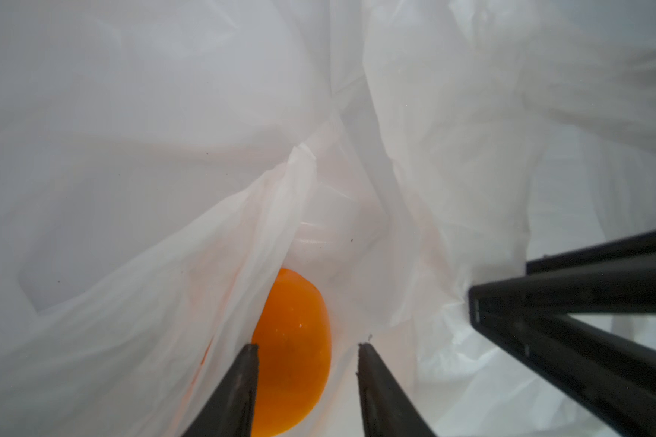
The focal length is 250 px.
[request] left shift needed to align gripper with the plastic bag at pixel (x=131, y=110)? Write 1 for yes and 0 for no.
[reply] 1
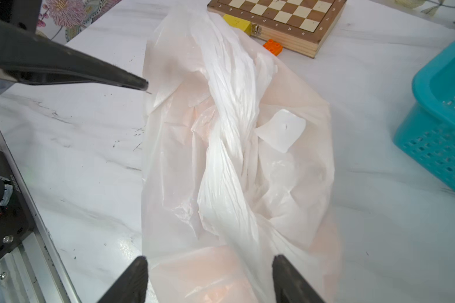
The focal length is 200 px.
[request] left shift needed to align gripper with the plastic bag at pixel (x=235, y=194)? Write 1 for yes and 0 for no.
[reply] 0
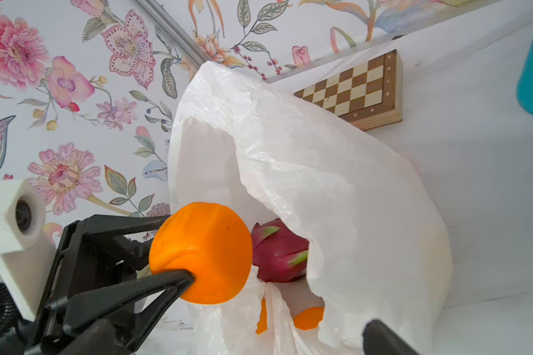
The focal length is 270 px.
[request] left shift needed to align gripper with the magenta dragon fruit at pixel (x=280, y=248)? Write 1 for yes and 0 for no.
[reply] 0
